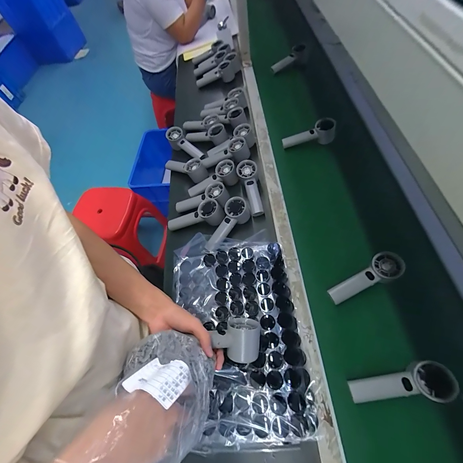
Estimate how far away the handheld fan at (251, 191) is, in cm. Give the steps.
Endpoints: (243, 160), (262, 214)
Real size ≈ 16.4 cm
Size in pixels = √((262 − 243)² + (214 − 160)²) = 57 px
Focal length ≈ 240 px
Depth = focal length × real size ÷ size in pixels = 240 × 16.4 ÷ 57 = 69.1 cm
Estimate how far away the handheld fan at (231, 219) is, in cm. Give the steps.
Endpoints: (238, 196), (211, 251)
Real size ≈ 16.2 cm
Size in pixels = √((238 − 211)² + (251 − 196)²) = 61 px
Depth = focal length × real size ÷ size in pixels = 240 × 16.2 ÷ 61 = 63.7 cm
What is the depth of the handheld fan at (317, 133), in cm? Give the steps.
Endpoints: (282, 139), (335, 133)
Real size ≈ 17.0 cm
Size in pixels = √((335 − 282)² + (139 − 133)²) = 53 px
Depth = focal length × real size ÷ size in pixels = 240 × 17.0 ÷ 53 = 77.0 cm
